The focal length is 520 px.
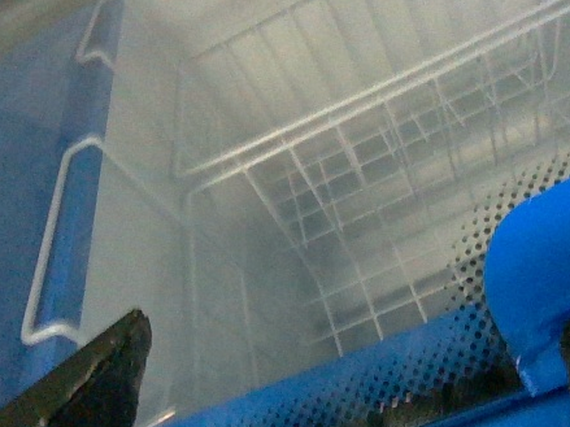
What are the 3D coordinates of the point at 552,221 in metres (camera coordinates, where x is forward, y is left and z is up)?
(0.110, -0.058, -0.002)

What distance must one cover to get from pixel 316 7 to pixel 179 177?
0.26m

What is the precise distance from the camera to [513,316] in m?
0.11

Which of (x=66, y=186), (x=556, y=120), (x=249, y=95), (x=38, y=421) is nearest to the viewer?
(x=38, y=421)

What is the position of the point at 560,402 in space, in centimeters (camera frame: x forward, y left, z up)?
(9.9, -5.5, -3.8)

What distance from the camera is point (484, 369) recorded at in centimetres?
11.6

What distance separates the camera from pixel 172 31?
21.06 inches

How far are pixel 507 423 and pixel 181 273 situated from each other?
0.27 meters

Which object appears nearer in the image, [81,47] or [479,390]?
[479,390]

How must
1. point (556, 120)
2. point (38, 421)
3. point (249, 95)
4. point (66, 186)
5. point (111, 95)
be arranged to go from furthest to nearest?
point (249, 95) > point (556, 120) > point (111, 95) > point (66, 186) > point (38, 421)

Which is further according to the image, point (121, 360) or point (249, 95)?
point (249, 95)

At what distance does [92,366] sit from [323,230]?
41.7cm

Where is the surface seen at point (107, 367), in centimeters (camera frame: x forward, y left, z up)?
(8.2, 2.8, -2.4)

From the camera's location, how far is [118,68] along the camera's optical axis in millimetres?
406

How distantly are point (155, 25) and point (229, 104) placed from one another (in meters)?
0.12

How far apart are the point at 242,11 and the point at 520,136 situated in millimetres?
306

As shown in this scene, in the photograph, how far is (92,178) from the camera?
1.021 ft

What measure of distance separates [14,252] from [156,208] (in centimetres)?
11.3

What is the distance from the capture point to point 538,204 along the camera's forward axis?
0.11 metres

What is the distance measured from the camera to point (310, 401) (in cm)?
13.6

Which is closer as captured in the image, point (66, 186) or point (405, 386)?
point (405, 386)

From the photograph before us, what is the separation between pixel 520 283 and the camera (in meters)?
0.11

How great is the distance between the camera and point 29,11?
0.923ft
